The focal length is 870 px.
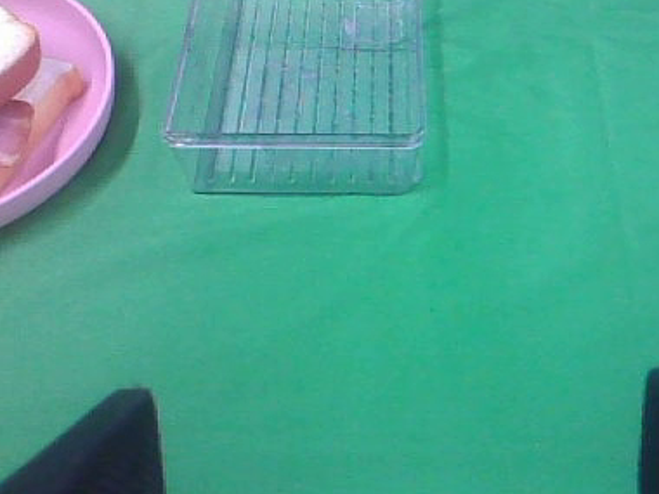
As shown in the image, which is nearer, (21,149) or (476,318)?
(476,318)

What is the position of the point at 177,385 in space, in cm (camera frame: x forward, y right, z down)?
(40.0, -6.8, 6.2)

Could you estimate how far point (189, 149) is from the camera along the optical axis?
17.41 inches

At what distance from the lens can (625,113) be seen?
48.9cm

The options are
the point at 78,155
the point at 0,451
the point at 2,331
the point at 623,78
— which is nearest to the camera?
the point at 0,451

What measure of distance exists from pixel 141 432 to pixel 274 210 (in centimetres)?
35.0

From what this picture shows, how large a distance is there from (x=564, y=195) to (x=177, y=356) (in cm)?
21.5

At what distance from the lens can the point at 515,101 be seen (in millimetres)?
500

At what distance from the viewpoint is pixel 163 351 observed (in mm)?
411

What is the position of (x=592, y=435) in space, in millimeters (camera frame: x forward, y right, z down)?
(372, 114, 82)

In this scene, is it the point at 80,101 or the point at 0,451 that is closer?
the point at 0,451

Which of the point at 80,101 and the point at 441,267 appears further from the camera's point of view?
the point at 80,101

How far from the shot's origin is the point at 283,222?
1.487 feet

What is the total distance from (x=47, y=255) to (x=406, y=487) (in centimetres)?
21.5

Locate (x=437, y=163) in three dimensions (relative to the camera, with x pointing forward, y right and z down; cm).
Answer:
(47.3, 6.0, -4.6)

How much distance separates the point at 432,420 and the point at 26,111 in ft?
0.894

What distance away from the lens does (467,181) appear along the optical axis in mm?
464

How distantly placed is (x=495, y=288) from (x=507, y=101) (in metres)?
0.134

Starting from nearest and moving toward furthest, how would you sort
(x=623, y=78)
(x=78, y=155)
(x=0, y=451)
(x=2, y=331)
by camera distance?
1. (x=0, y=451)
2. (x=2, y=331)
3. (x=78, y=155)
4. (x=623, y=78)

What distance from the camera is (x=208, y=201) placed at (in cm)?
46.5

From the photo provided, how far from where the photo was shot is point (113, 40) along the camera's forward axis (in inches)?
21.61

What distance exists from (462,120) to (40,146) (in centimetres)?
23.6

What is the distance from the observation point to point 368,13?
1.826 ft
